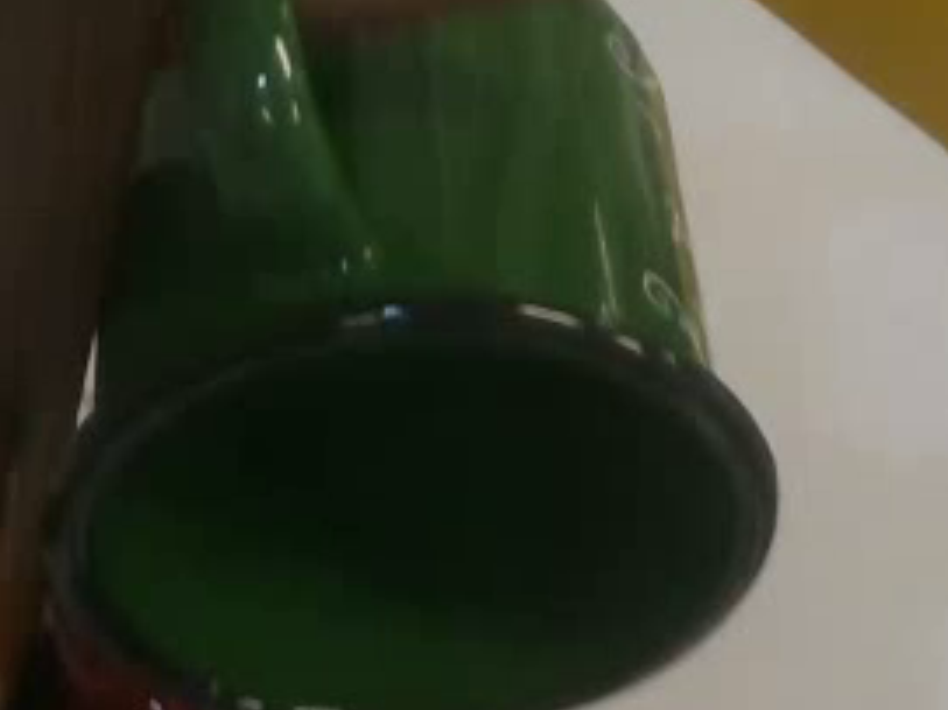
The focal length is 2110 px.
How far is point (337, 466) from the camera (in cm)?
30.7
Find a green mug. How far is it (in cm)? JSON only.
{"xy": [414, 473], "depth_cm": 30.8}
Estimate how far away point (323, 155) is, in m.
0.231
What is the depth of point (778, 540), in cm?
55.7
